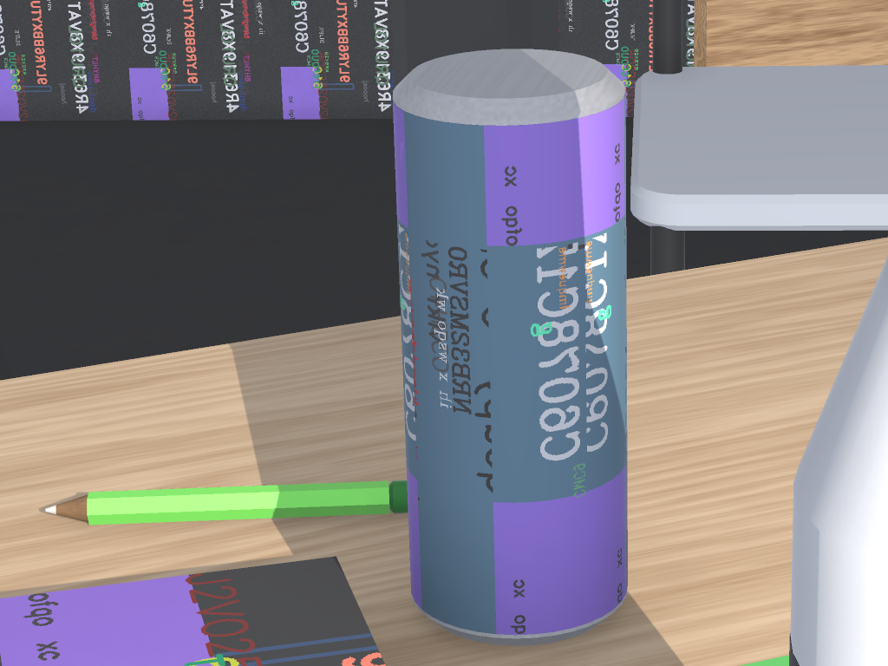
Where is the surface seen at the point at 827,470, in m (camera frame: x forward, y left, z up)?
(0.326, -0.050, -0.018)

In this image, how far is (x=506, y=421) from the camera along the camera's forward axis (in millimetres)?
570

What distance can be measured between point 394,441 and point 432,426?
0.135 m

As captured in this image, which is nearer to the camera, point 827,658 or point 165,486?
point 827,658

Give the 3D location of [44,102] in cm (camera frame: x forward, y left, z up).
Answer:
(399.0, 63.7, 36.7)

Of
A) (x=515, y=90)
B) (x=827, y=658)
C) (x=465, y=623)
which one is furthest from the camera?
(x=465, y=623)

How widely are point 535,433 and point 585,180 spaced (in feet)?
0.196

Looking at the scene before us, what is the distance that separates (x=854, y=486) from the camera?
0.320m

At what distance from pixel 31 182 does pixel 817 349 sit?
300.4cm

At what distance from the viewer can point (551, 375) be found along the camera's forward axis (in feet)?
1.860

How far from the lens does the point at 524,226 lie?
0.554m

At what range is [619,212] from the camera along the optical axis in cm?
56.9

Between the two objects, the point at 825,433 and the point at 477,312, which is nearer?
the point at 825,433

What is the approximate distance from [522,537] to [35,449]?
0.631 feet

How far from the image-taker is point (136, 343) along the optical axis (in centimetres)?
302.7

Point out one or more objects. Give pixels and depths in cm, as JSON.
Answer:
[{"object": "can", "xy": [514, 341], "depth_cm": 56.3}]

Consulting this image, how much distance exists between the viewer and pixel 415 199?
563mm

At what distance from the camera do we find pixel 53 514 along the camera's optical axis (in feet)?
2.209
